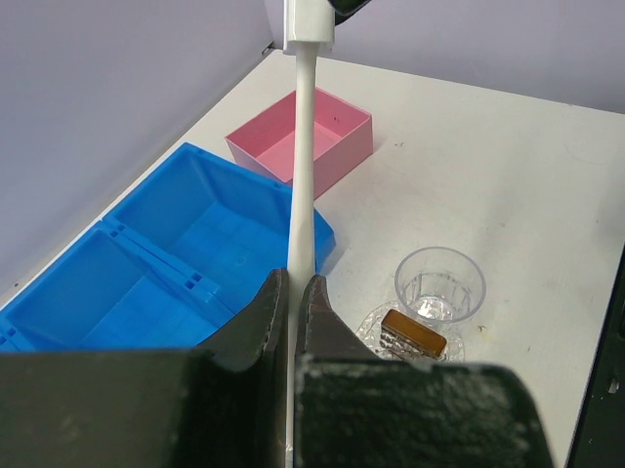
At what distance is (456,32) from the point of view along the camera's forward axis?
2.118ft

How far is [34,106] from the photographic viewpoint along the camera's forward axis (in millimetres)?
538

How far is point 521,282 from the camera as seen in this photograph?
0.447m

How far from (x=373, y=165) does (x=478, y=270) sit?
278mm

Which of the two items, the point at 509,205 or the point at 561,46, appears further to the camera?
the point at 561,46

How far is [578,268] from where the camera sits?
17.54 inches

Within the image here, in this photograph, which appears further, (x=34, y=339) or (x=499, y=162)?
(x=499, y=162)

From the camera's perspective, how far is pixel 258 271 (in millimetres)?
514

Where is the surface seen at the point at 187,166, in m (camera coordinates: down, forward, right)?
(-0.100, 0.530, -0.171)

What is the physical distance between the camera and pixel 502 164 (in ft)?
1.812

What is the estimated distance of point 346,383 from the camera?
0.104ft

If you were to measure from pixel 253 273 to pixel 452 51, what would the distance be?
0.526 meters

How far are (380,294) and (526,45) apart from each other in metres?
0.476

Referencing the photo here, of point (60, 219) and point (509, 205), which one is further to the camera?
point (60, 219)

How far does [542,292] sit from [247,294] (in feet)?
1.158

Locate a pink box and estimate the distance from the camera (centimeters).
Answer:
(337,156), 54.7 centimeters

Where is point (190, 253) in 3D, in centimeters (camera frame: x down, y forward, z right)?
(2.1, 55.2, -17.2)

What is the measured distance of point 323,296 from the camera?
0.116 meters
